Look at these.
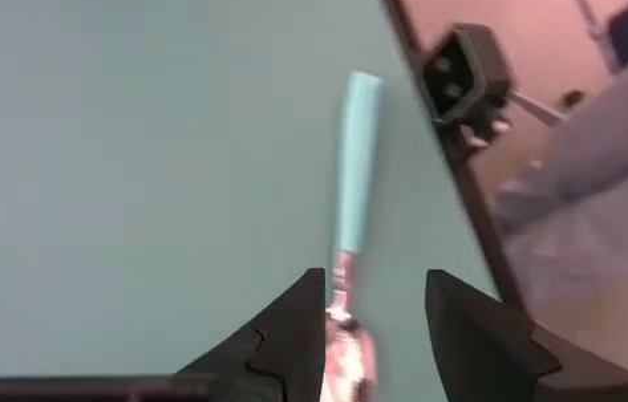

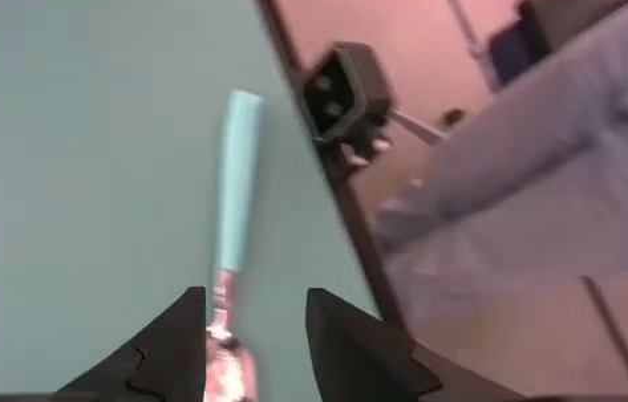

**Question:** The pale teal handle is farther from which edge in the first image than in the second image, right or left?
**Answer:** left

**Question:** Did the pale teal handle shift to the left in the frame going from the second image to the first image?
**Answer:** no

